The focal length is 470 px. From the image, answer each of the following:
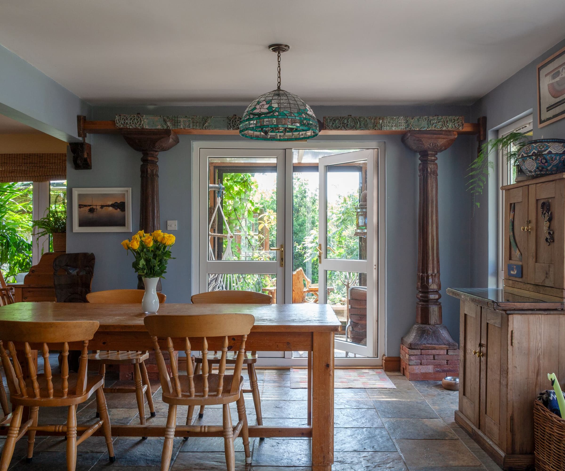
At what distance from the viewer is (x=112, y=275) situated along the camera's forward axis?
14.7 ft

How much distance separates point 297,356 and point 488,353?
2.49m

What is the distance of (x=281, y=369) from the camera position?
4.54 meters

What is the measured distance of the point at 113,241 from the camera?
4.49 m

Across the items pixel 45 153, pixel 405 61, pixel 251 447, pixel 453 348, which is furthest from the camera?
pixel 45 153

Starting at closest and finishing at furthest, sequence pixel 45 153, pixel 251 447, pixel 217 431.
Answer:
pixel 217 431 → pixel 251 447 → pixel 45 153

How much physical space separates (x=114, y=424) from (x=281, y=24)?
2769mm

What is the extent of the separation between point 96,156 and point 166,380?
9.58 feet

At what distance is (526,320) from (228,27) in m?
2.37

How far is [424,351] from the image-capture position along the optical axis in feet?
13.8

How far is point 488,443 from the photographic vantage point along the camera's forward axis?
2674mm

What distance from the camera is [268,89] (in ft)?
13.3

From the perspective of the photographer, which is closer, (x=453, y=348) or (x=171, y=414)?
(x=171, y=414)

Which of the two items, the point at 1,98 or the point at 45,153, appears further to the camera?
the point at 45,153

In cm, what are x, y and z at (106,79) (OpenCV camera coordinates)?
(-142, -126, 379)

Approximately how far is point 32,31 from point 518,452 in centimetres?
370

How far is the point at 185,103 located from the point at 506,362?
3459 millimetres

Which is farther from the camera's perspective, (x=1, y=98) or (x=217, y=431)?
(x=1, y=98)

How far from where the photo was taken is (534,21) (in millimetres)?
2740

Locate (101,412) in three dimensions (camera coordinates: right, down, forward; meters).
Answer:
(-0.98, 0.96, 2.54)

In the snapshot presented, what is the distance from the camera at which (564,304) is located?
2475mm

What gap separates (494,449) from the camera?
8.52 feet

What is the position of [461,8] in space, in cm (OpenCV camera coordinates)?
(98, -125, 259)
